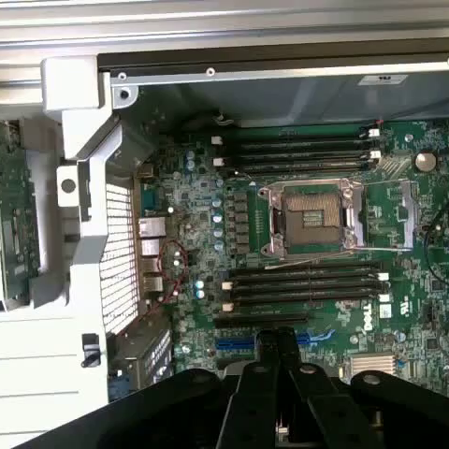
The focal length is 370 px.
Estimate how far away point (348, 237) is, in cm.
35.6
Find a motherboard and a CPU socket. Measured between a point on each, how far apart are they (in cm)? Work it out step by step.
Motherboard: pixel (296, 226), depth: about 35.7 cm
CPU socket: pixel (314, 214), depth: about 35.7 cm
Difference across the image: about 2.2 cm
Depth difference = 35.7 - 35.7 = 0.0 cm
Total distance = sqrt(difference across the image^2 + depth difference^2) = sqrt(2.2^2 + 0.0^2) = 2.2 cm
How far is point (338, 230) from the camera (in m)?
0.357
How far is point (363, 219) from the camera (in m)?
0.352
